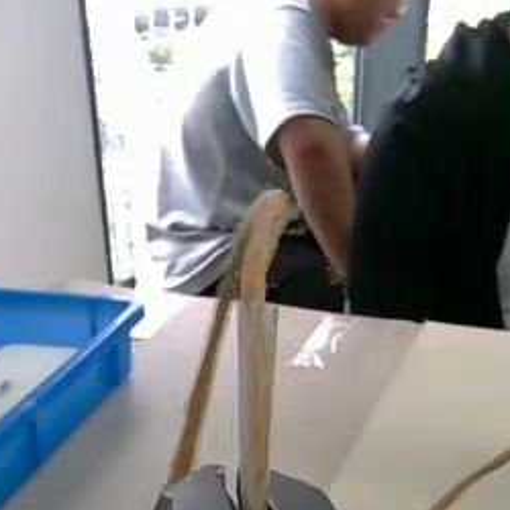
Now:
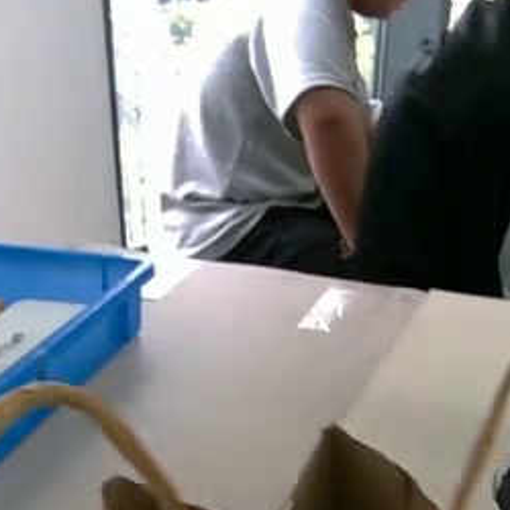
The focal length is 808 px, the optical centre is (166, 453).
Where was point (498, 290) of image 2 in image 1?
[496, 320]
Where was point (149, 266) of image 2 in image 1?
[139, 306]
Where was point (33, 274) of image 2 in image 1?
[20, 317]
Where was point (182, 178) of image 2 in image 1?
[167, 208]
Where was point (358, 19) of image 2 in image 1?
[336, 45]
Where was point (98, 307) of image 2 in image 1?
[88, 352]
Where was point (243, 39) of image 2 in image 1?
[224, 72]
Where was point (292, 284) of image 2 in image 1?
[284, 319]
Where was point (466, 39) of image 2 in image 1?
[452, 67]
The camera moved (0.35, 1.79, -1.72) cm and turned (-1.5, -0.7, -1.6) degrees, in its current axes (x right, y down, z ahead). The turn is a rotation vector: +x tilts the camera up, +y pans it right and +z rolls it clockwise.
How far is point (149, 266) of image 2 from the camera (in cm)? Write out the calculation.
Match in image 1: (139, 306)
Lens distortion: small
With the camera's turn undone = (139, 306) rotated by (1.5, 0.7, 1.6) degrees = (153, 284)
Shift in y = 284 - 266 = 18 px
Pixels from centre = 284 - 453 = -169 px
Depth = (focal length × move down - pixels from centre × move ahead) / shift = (808 × 1.79 - (-169) × (-1.72)) / 18 = (1446.32 - 290.68) / 18 = 1155.64 / 18 = 64.2 cm
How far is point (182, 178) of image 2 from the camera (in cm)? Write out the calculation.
Match in image 1: (167, 208)
Lens distortion: small
With the camera's turn undone = (167, 208) rotated by (1.5, 0.7, 1.6) degrees = (184, 185)
Shift in y = 185 - 178 = 7 px, too small to triangulate
Depth ≈ 146.3 cm
